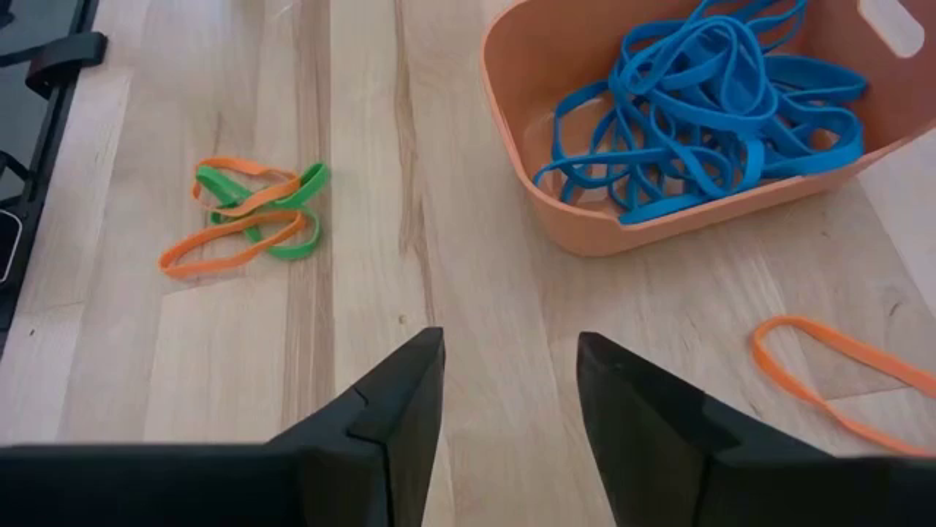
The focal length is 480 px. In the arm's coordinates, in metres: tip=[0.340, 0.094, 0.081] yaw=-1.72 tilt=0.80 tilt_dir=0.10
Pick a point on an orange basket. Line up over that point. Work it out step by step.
Orange basket: at (550, 46)
Going straight down, the gripper lands at: (551, 399)
Error right in the picture ≈ 0.012 m
Error up in the picture ≈ 0.144 m
Picture right, in the arm's axes = (cos(yaw), sin(yaw)) = (cos(-1.72), sin(-1.72)) = (-0.149, -0.989)
Picture up, in the arm's axes = (-sin(yaw), cos(yaw)) = (0.989, -0.149)
Move = error right * picture right + error up * picture up = 0.012 * (-0.149, -0.989) + 0.144 * (0.989, -0.149) = (0.141, -0.033) m
Target = tip + move = (0.340, 0.094) + (0.141, -0.033) = (0.481, 0.061) m
Length of the move = sqrt(0.141^2 + (-0.033)^2) = 0.145 m
Already lined up (within 0.02 m)? 0.145 >= 0.02, so no
